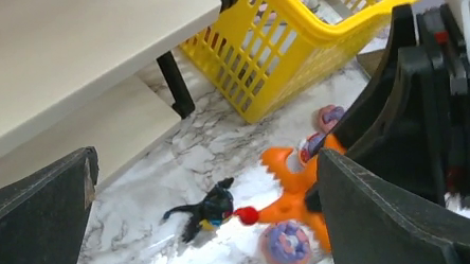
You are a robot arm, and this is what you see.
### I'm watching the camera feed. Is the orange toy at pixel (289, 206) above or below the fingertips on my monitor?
below

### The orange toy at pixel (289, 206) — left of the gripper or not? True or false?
false

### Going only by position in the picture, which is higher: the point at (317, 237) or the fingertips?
the fingertips

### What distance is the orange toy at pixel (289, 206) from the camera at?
27.5 cm

